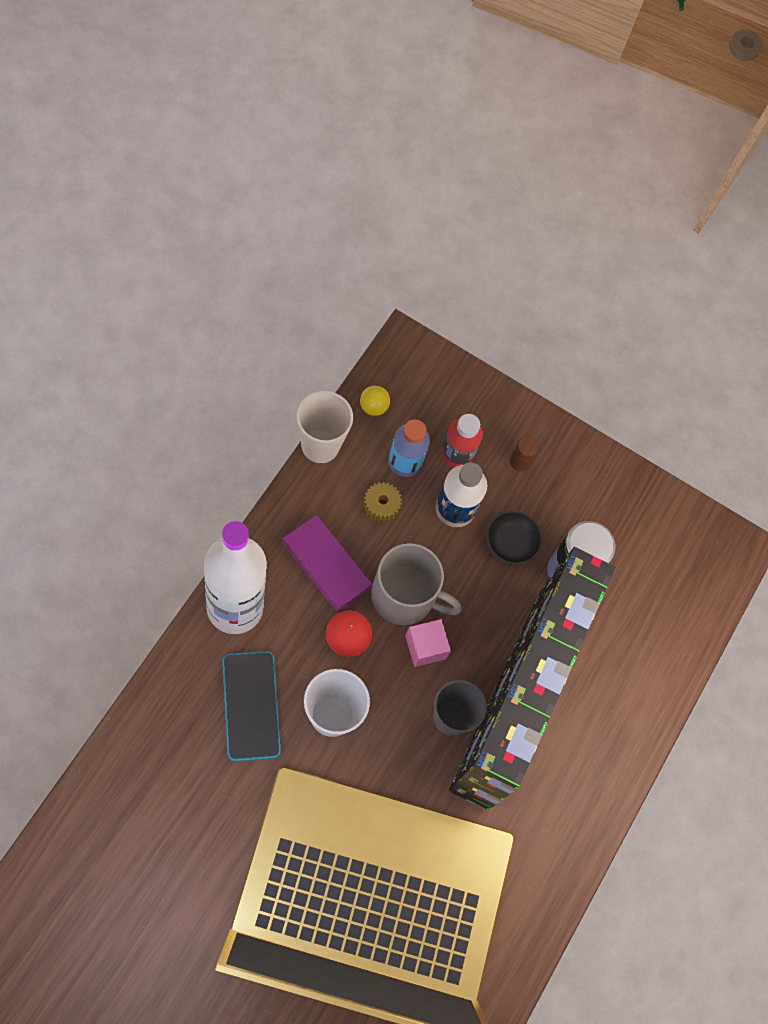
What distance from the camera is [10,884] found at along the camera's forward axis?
1.639 metres

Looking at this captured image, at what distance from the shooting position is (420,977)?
5.383ft

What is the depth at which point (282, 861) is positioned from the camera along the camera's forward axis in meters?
1.670

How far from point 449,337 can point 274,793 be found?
123.9cm

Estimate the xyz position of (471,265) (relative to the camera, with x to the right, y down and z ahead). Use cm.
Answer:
(18.1, -50.9, 273.9)

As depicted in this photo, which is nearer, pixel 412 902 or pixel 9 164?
pixel 412 902

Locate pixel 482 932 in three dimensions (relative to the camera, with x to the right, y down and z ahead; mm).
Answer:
(124, 529, 1667)

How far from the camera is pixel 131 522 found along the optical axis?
247.0 cm

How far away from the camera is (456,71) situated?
2905mm

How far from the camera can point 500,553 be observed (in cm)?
185.1

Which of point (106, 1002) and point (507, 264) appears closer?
point (106, 1002)

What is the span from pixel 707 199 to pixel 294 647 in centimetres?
160.1

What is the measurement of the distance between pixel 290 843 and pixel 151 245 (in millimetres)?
1426

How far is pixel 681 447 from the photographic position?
2.646m

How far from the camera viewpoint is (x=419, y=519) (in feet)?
6.111

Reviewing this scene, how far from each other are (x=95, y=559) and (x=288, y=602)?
754mm

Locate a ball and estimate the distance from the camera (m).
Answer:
(375,400), 1.874 m

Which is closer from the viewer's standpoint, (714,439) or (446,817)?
(446,817)

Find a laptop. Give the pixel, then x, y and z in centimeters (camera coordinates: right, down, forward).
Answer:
(368,903), at (-1.9, 49.1, 166.4)
